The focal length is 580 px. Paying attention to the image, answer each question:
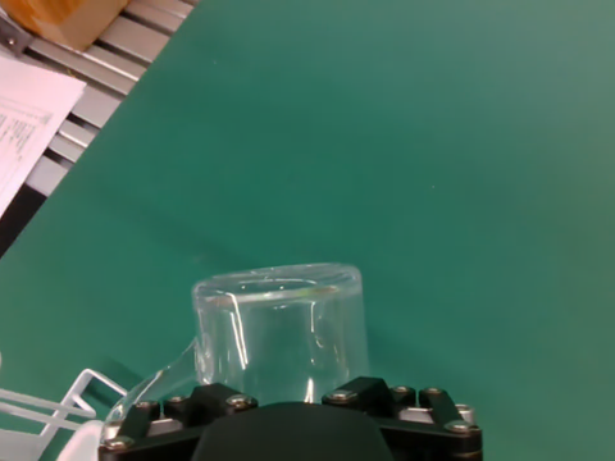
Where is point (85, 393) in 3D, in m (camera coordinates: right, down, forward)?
(-0.170, 0.125, 0.439)

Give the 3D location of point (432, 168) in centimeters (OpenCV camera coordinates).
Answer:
(9.8, -4.9, 45.8)

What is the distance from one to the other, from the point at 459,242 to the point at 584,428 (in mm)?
146

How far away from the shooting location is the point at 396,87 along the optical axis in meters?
0.49

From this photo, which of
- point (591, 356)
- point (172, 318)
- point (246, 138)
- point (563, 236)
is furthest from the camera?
point (246, 138)

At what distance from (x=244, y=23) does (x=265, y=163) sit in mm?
149

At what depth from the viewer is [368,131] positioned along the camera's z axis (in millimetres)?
480

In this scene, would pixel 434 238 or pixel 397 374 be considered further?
pixel 434 238

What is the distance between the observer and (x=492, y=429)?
379 millimetres

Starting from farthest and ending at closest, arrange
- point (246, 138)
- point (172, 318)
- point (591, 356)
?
point (246, 138) → point (172, 318) → point (591, 356)

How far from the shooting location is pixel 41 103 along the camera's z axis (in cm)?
54.9

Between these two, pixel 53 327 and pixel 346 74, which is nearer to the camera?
pixel 53 327

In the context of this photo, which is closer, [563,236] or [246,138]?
[563,236]

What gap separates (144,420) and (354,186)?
34.2cm

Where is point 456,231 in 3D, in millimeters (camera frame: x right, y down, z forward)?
(112, 1, 435)

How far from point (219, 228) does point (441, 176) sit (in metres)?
0.18

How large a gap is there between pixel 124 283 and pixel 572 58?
0.40 meters

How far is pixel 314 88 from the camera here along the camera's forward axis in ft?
1.66

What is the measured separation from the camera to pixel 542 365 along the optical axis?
38.9 cm

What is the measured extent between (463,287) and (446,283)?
0.039ft

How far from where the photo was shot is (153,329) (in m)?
0.45

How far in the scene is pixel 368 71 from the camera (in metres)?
0.50

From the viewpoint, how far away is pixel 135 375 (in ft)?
1.43
